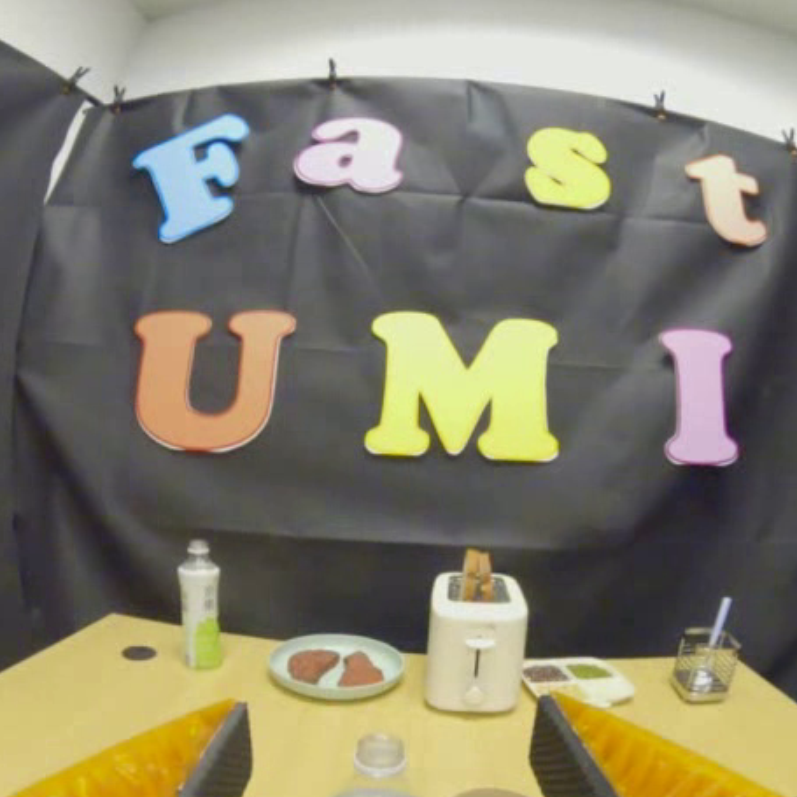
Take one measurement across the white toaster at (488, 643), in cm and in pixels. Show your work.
True size ≈ 12.0 cm
Edge pixels: (427, 639), (523, 646)
Size in the image = √((523 − 427)² + (646 − 639)²) = 96 px
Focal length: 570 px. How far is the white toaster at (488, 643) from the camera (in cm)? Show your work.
Depth = focal length × true size ÷ size in the image = 570 × 12.0 ÷ 96 = 71.2 cm
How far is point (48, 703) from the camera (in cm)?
53.5
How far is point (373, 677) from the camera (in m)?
0.738
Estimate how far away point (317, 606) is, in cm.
96.9
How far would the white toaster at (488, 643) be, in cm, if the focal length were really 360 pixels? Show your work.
Depth = focal length × true size ÷ size in the image = 360 × 12.0 ÷ 96 = 45.0 cm
